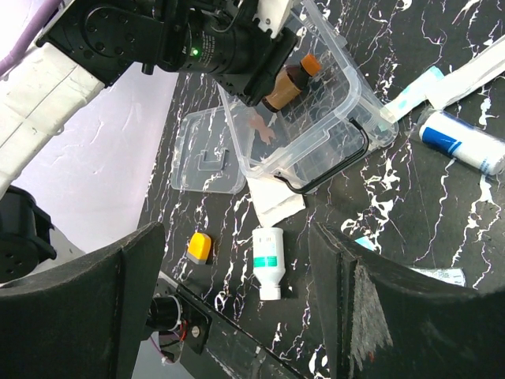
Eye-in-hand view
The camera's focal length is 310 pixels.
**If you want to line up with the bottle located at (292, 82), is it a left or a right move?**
right

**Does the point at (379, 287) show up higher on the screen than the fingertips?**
no

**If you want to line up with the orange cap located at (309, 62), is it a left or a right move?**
right

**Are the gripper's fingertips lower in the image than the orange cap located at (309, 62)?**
yes

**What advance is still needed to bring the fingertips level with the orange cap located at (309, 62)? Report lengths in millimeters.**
354 mm

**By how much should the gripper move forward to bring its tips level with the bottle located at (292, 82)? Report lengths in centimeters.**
34.3 cm

